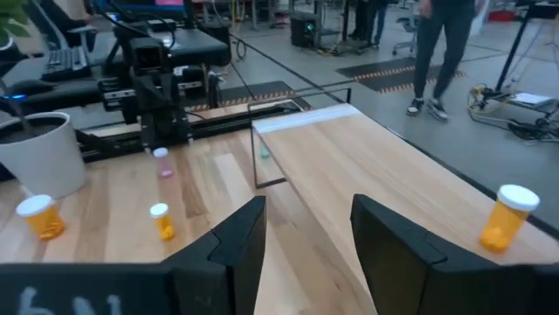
If the arm slides the small orange bottle seen at (160, 209) to the left in the image, does that move it toward or away from the white cap seen at (515, 196)?
[A] away from [B] toward
[A]
Suppose the small orange bottle seen at (160, 209) is rotated so it points at the white cap seen at (515, 196). Does it then point left or right in the camera's view?
[A] right [B] left
[A]
Dragging both straight at the camera, does the white cap seen at (515, 196) reach it after the small orange bottle seen at (160, 209)?
[A] yes [B] no
[B]
A laser rangefinder at the camera fires one pulse that strikes both the small orange bottle seen at (160, 209) and the white cap seen at (515, 196). Does the reflection off the small orange bottle seen at (160, 209) come back earlier?
[A] yes [B] no
[B]
